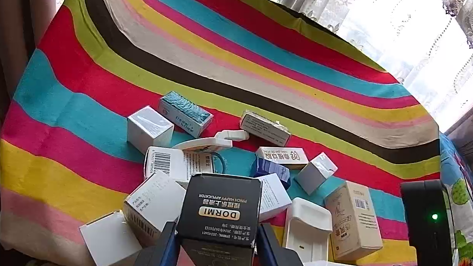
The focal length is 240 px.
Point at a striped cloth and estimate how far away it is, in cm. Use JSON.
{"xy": [130, 36], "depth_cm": 34.7}
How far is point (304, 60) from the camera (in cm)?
57.2
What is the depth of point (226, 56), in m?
0.473
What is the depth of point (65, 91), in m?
0.244
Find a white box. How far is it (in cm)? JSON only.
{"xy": [149, 128], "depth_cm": 24.5}
